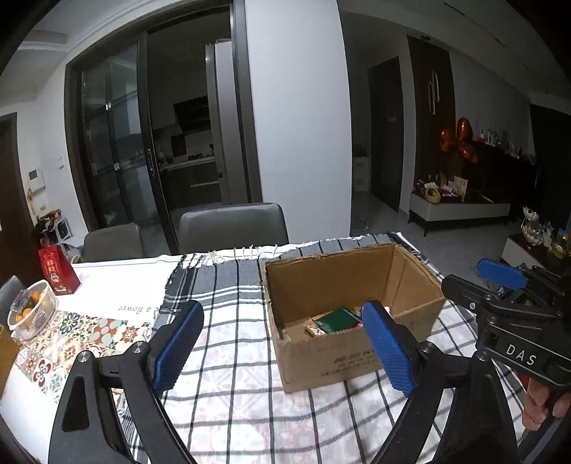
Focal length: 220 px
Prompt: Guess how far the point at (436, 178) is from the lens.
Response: 2.052 m.

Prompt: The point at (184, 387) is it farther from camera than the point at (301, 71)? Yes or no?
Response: No.

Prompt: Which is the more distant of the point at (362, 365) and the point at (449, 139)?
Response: The point at (449, 139).

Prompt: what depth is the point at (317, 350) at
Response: 0.217 m.

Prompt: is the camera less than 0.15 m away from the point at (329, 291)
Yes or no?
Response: No.

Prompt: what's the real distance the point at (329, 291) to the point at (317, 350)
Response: 0.167 m.

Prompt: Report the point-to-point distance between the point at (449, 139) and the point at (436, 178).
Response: 0.532 m.

